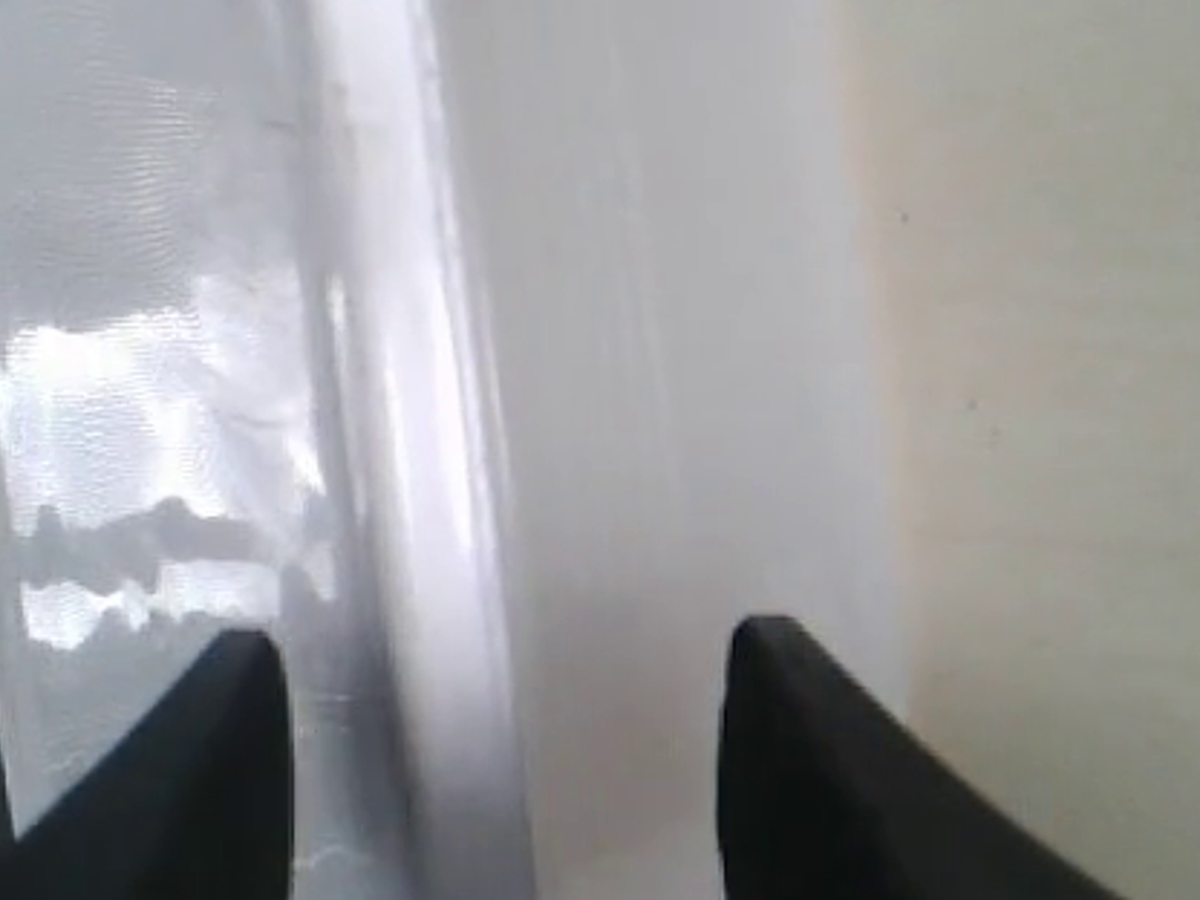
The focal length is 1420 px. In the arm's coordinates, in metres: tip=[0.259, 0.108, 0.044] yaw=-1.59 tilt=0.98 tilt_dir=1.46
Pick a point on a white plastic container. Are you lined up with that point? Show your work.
White plastic container: pixel (393, 235)
Where the gripper would land if lowered vertically: (898, 586)
Offset right in the image: about -0.014 m
Offset up in the image: about 0.040 m
Image right, in the arm's axes = (cos(yaw), sin(yaw)) = (cos(-1.59), sin(-1.59)) = (-0.019, -1.000)
Image up, in the arm's axes = (-sin(yaw), cos(yaw)) = (1.000, -0.019)
Move = offset right * image right + offset up * image up = -0.014 * (-0.019, -1.000) + 0.040 * (1.000, -0.019) = (0.040, 0.013) m
Target = tip + move = (0.259, 0.108) + (0.040, 0.013) = (0.299, 0.121) m
Length of the move = sqrt(0.040^2 + 0.013^2) = 0.042 m
Lined up (within 0.02 m)? 0.042 >= 0.02, so no
